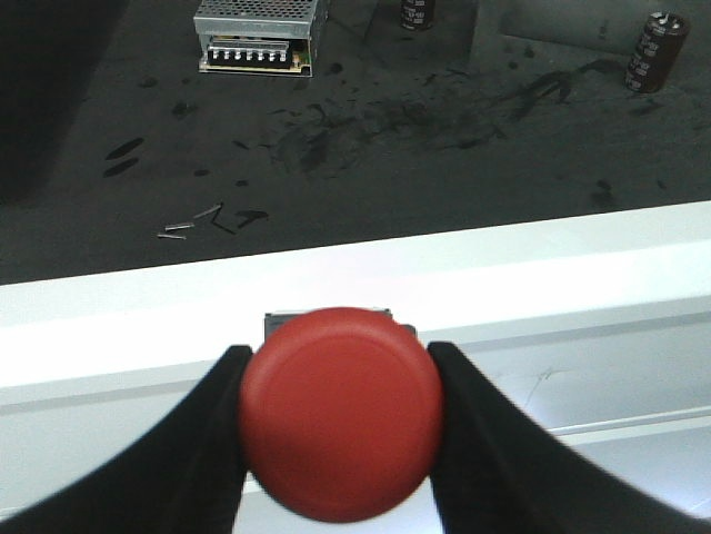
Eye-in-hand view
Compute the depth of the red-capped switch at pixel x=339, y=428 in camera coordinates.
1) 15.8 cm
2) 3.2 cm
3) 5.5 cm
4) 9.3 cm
4) 9.3 cm
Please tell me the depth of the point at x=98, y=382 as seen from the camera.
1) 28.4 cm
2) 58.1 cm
1) 28.4 cm
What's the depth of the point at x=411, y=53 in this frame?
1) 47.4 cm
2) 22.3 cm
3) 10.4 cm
1) 47.4 cm
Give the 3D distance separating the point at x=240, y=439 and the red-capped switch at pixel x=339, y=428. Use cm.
1.7 cm
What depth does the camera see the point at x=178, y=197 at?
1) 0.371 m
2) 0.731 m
1) 0.371 m
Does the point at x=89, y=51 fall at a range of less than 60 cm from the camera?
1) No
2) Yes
2) Yes
